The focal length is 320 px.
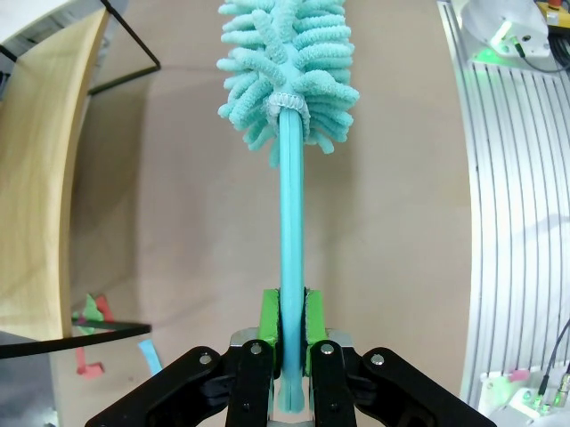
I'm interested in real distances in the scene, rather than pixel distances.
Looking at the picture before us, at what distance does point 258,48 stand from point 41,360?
0.60 m

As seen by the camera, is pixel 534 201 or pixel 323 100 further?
pixel 534 201

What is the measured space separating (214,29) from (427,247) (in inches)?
18.07

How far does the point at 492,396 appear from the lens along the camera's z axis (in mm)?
406

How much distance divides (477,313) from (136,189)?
0.56 m

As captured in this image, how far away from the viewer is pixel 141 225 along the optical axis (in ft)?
1.36

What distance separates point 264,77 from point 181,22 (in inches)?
18.98

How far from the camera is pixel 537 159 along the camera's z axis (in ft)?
1.56

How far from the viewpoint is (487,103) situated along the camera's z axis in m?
0.51

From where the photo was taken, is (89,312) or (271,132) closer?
(271,132)

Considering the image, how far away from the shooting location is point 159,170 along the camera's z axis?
424 millimetres

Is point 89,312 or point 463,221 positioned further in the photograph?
point 89,312

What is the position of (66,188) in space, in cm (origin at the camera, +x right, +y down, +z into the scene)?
(-21.7, -3.0, 26.2)

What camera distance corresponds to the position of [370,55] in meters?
0.41

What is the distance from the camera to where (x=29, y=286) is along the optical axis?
0.24 m

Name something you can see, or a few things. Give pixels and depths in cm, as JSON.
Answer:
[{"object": "shelf board", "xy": [40, 178], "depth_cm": 26.5}]

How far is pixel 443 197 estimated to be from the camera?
0.36 m

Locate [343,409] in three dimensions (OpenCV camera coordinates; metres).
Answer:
(0.015, 0.054, 0.079)
